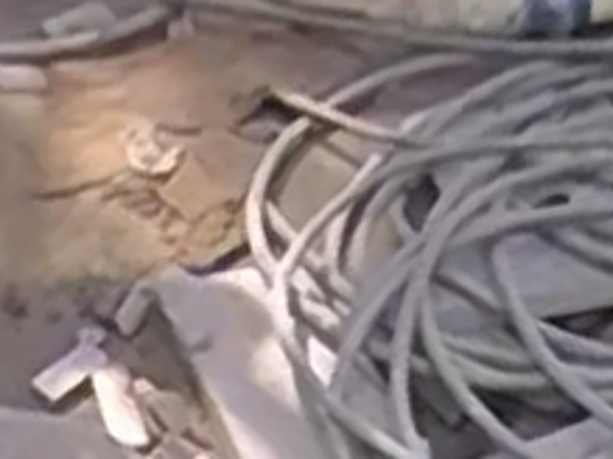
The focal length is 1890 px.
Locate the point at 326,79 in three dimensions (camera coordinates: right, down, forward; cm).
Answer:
(1.3, -9.5, 121.1)

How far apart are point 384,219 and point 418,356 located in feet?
0.372

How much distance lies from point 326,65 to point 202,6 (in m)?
0.097

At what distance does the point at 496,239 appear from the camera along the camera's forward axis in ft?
3.381

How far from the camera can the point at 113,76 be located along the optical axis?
121.4cm

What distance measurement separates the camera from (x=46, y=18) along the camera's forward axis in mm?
1253

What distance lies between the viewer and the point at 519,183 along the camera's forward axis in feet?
3.546

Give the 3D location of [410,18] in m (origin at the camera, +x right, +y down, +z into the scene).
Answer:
(0.069, -0.140, 1.260)

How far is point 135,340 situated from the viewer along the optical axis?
1.015 meters

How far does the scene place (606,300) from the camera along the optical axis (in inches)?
40.15

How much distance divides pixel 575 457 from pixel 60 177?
1.269ft

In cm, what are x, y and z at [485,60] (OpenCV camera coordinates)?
(11.5, -10.9, 121.8)

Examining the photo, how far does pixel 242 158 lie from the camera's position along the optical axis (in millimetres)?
1145

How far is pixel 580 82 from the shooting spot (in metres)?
1.195

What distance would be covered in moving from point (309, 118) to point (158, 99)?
100mm

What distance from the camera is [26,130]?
3.867 feet
